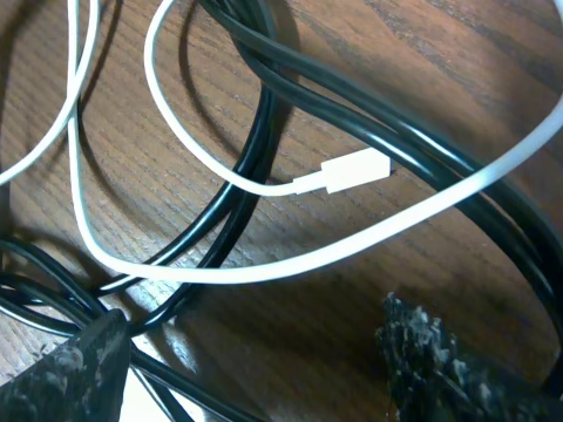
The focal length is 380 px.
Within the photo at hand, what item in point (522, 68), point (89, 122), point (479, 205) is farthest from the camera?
point (89, 122)

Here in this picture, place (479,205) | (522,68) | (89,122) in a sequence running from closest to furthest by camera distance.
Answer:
(479,205) → (522,68) → (89,122)

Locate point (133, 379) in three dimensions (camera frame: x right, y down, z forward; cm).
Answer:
(-4.4, 5.0, 11.0)

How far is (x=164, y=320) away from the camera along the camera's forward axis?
0.355 feet

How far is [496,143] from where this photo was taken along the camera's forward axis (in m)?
0.101

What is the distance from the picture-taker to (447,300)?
0.099 metres

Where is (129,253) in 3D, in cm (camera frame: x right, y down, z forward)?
(-4.7, 1.3, 11.5)

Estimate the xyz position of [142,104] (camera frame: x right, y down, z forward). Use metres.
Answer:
(-0.045, -0.034, 0.119)

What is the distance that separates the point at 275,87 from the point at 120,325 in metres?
0.073

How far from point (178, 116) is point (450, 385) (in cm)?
9.9

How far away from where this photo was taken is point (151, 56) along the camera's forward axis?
116 mm

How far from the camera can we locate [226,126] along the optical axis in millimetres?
114

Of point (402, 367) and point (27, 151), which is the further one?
point (27, 151)

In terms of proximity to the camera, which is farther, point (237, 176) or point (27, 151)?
point (27, 151)

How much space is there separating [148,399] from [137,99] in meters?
0.093

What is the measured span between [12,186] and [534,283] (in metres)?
0.157

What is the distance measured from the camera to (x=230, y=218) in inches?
4.22

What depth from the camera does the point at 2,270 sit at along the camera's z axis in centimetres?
12.2

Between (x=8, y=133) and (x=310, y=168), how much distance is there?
0.109 metres

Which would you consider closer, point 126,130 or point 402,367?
point 402,367

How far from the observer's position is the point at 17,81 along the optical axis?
0.130 metres

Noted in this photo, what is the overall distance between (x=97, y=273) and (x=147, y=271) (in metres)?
0.024

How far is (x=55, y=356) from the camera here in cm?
6.7
